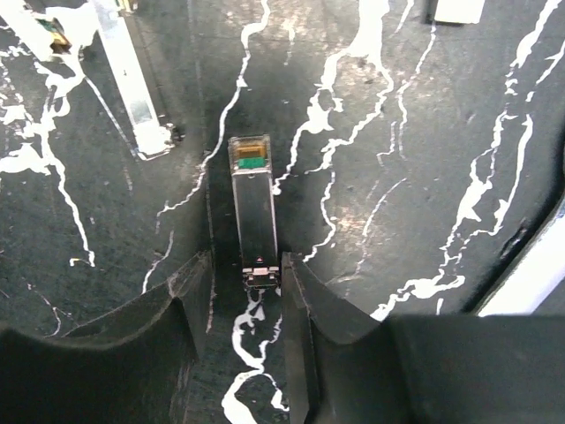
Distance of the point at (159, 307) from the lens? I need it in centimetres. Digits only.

8.7

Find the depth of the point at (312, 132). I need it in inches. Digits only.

5.4

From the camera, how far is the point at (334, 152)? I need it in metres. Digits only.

0.139

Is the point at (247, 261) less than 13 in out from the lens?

yes

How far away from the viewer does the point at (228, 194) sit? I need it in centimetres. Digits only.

14.3

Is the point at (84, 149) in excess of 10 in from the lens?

no

